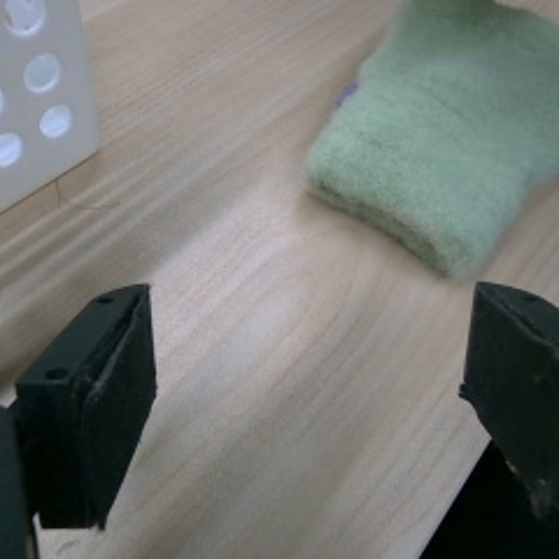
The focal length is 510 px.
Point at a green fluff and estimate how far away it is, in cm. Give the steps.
Position in the image: (460, 126)
Opposite edges: (365, 66), (546, 179)
Size in pixels = √((546 - 365)² + (179 - 66)²) = 213 px
Physical size ≈ 7.0 cm
Distance from the camera = focal length × physical size / size in pixels = 510 × 7.0 / 213 = 16.8 cm
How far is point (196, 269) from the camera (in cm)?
14.0
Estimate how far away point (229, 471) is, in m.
0.115
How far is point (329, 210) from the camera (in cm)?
15.7
